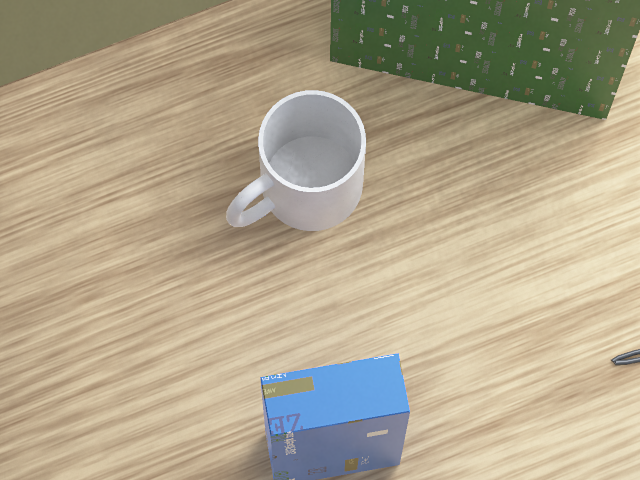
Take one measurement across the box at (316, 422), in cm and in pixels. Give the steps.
Real size ≈ 9.0 cm
Edges: (265, 432), (408, 407)
Size in pixels = √((408 − 265)² + (432 − 407)²) = 145 px
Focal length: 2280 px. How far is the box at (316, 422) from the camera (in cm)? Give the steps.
Distance = focal length × real size / size in pixels = 2280 × 9.0 / 145 = 141.5 cm
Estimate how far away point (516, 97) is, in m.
1.644
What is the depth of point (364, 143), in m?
1.545
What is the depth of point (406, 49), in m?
1.603
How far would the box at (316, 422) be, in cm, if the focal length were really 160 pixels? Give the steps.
Distance = focal length × real size / size in pixels = 160 × 9.0 / 145 = 9.9 cm
